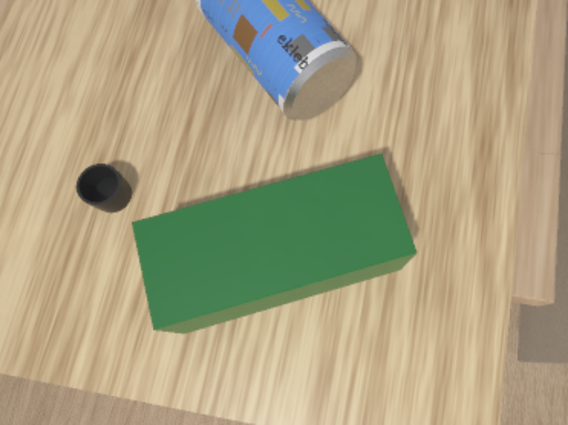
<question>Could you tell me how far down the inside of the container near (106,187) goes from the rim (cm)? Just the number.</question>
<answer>1.9</answer>
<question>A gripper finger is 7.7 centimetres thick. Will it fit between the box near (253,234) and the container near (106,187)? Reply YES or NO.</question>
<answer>NO</answer>
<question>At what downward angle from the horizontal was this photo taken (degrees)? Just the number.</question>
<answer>71</answer>
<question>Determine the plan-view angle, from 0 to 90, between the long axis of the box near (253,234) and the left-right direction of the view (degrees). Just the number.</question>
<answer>15</answer>
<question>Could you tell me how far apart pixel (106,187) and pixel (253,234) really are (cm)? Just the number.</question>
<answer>14.3</answer>
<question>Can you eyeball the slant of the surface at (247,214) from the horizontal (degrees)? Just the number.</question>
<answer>0</answer>
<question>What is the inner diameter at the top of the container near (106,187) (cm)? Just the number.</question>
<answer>2.7</answer>
